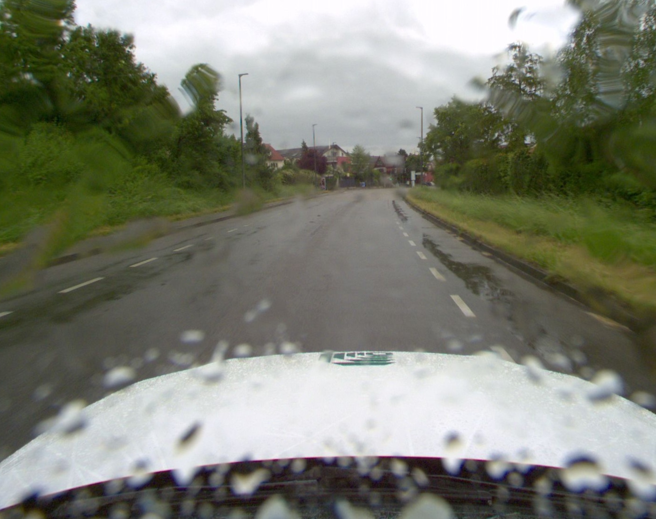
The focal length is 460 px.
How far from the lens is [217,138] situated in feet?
103

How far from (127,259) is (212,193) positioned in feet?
57.6

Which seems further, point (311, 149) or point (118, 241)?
point (311, 149)

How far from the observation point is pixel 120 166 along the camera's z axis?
1991 cm

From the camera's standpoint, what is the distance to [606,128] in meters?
15.1

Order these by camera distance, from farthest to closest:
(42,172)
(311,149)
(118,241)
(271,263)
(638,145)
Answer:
(311,149) → (42,172) → (638,145) → (118,241) → (271,263)

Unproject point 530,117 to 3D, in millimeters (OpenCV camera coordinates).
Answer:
(7268, -4997, 15440)

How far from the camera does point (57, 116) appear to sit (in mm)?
24661

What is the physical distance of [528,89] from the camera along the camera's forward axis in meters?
31.8

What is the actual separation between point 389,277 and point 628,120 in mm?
14086

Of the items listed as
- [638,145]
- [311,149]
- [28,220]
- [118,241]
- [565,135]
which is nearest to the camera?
[118,241]

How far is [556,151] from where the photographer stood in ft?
57.0

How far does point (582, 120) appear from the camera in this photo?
45.3ft

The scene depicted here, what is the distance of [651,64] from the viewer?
12203 millimetres

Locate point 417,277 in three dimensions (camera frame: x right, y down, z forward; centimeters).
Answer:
(142, 25, 731)

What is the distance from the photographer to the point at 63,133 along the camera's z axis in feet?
73.3

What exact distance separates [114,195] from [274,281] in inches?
477

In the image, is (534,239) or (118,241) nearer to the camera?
(534,239)

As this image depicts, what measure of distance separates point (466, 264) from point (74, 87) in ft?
106

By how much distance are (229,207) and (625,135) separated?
18254mm

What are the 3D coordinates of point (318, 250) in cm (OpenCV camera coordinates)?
(-19, -25, 1039)

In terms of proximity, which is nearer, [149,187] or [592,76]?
[592,76]

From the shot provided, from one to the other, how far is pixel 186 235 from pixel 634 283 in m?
11.5
